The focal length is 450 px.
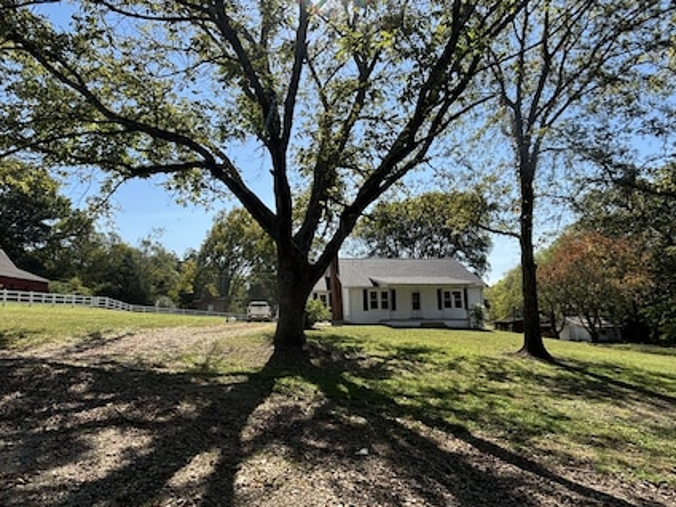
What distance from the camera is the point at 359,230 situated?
44.2 feet

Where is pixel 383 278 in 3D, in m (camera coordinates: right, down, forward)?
(2.87, 1.68, 29.65)

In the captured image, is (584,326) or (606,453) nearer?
(606,453)

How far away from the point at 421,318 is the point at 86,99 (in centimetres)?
2486

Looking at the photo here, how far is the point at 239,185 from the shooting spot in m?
9.93

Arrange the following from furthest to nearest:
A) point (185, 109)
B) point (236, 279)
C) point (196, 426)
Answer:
point (236, 279) → point (185, 109) → point (196, 426)

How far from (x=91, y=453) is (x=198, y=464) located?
981 mm

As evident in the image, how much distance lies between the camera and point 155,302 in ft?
165

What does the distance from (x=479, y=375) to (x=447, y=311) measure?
2080 centimetres

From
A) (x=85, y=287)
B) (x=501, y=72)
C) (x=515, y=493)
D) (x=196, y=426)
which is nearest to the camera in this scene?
(x=515, y=493)

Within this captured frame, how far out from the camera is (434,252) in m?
48.8

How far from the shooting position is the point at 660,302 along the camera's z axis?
31480 mm

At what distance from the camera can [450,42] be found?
6.54 metres

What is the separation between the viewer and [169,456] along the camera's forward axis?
4.05 m

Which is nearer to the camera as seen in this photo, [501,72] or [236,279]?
[501,72]

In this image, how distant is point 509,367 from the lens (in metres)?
11.6

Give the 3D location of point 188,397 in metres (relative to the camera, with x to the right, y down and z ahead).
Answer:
(-2.06, 1.99, 6.07)

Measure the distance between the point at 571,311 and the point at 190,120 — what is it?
112 ft

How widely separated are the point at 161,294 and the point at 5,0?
49.1 metres

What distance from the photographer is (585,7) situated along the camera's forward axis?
12343mm

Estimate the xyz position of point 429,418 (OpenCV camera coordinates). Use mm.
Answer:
(1265, 2321, 6326)

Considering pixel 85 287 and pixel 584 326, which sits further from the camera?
pixel 85 287

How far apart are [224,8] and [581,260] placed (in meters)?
28.2
